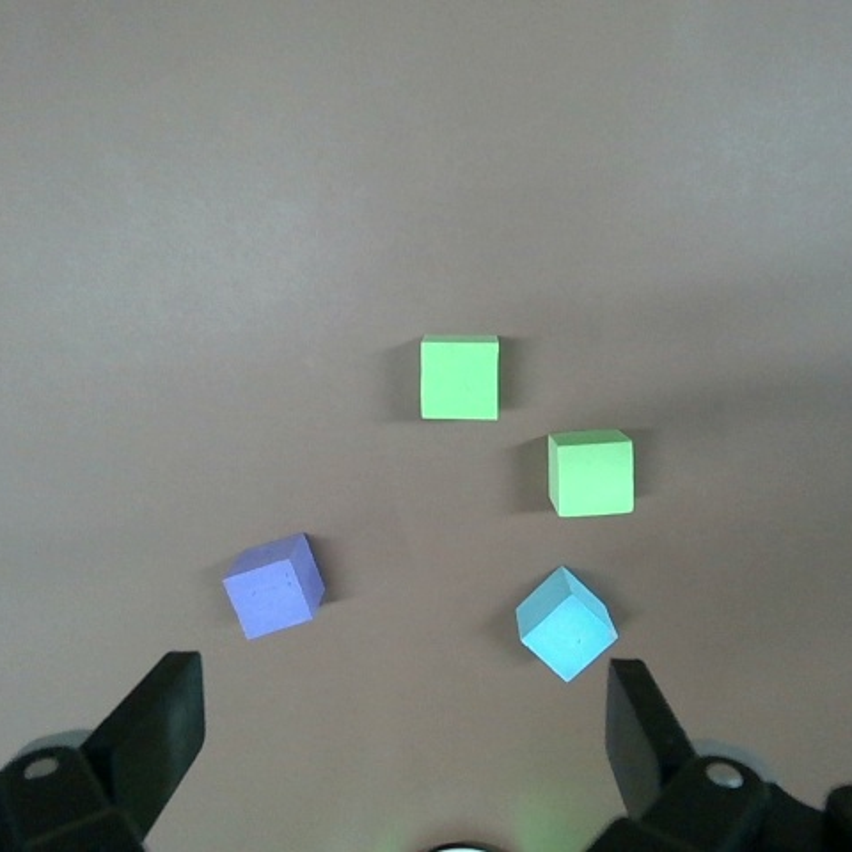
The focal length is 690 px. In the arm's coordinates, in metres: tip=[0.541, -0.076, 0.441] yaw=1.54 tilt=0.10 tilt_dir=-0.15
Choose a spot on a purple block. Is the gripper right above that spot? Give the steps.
Purple block: at (276, 586)
Going straight down, the gripper lands at: (442, 419)
Gap right in the picture ≈ -0.143 m
Gap up in the picture ≈ -0.140 m
Picture right, in the arm's axes = (cos(yaw), sin(yaw)) = (cos(1.54), sin(1.54)) = (0.031, 1.000)
Picture up, in the arm's axes = (-sin(yaw), cos(yaw)) = (-1.000, 0.031)
Move = gap right * picture right + gap up * picture up = -0.143 * (0.031, 1.000) + (-0.140) * (-1.000, 0.031) = (0.136, -0.147) m
New position = tip + move = (0.541, -0.076) + (0.136, -0.147) = (0.677, -0.223) m
Distance to move = sqrt(0.136^2 + (-0.147)^2) = 0.200 m
Lined up (within 0.02 m)? 0.200 >= 0.02, so no
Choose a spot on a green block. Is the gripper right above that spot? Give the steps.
Green block: at (591, 462)
Going straight down, the gripper lands at: (442, 419)
Gap right in the picture ≈ 0.118 m
Gap up in the picture ≈ -0.036 m
Picture right, in the arm's axes = (cos(yaw), sin(yaw)) = (cos(1.54), sin(1.54)) = (0.031, 1.000)
Picture up, in the arm's axes = (-sin(yaw), cos(yaw)) = (-1.000, 0.031)
Move = gap right * picture right + gap up * picture up = 0.118 * (0.031, 1.000) + (-0.036) * (-1.000, 0.031) = (0.040, 0.117) m
New position = tip + move = (0.541, -0.076) + (0.040, 0.117) = (0.581, 0.041) m
Distance to move = sqrt(0.040^2 + 0.117^2) = 0.124 m
Lined up (within 0.02 m)? 0.124 >= 0.02, so no
